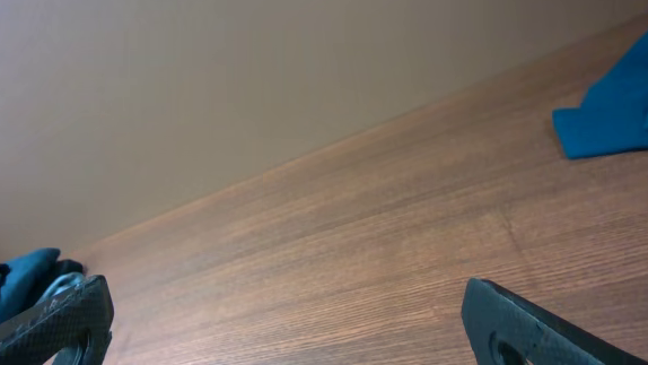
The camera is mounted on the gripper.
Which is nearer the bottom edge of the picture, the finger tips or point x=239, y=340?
point x=239, y=340
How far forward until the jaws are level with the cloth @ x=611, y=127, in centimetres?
25.3 cm
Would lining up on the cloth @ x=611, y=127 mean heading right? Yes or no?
yes
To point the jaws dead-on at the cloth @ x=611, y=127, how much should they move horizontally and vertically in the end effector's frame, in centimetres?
right 29.5 cm and down 4.2 cm
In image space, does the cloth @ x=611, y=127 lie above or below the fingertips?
above
